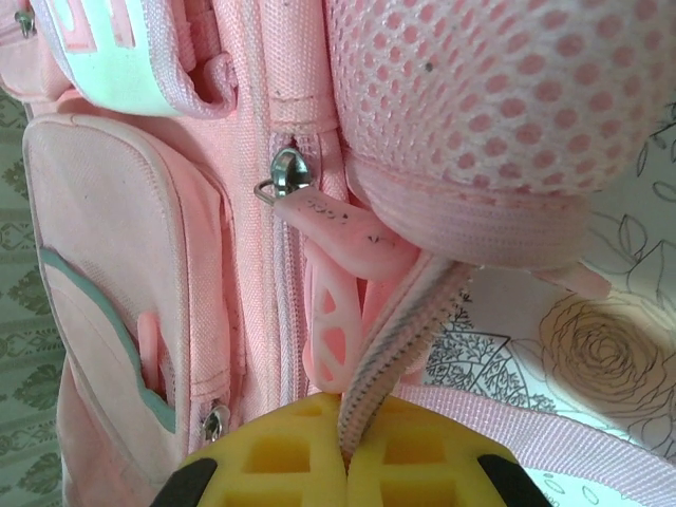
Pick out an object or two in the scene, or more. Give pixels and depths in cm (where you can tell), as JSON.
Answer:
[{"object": "padded pink mesh panel", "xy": [496, 85]}, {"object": "narrow pink-and-grey fabric strip", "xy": [396, 333], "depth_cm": 6.2}]

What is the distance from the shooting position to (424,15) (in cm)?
5.4

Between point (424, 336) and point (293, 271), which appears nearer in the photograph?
point (424, 336)

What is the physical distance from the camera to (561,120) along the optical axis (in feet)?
0.156

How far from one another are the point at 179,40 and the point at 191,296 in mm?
69

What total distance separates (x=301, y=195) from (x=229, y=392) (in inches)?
3.51

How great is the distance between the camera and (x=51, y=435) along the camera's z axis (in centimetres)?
56.7

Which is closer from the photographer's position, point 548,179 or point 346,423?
point 548,179

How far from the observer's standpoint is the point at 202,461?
0.062 m

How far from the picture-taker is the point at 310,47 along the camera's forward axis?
0.258 feet

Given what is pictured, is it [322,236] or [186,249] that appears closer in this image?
[322,236]

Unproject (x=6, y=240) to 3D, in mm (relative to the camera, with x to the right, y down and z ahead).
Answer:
(-384, -15, 469)

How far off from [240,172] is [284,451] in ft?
0.213

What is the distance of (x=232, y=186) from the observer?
110mm

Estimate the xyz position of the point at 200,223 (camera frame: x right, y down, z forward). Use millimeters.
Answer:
(-41, -9, 121)

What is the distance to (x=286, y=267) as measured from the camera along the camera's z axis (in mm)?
104

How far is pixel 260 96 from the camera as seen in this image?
3.49 inches

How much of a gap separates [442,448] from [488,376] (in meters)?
0.073
